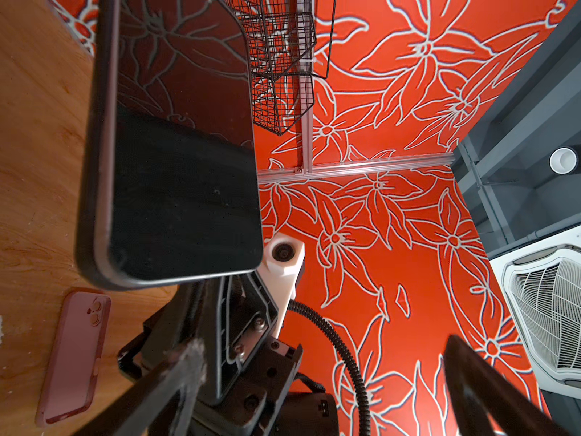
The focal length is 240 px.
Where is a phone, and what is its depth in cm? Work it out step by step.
Position in the image: (169, 206)
Endpoints: (86, 144), (253, 144)
Size in the image = 253 − 86 = 167 px
Physical size ≈ 6.7 cm
Distance from the camera = focal length × physical size ÷ size in the image = 240 × 6.7 ÷ 167 = 9.6 cm
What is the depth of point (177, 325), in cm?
12.7
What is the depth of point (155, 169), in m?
0.088
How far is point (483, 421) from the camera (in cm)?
7.7
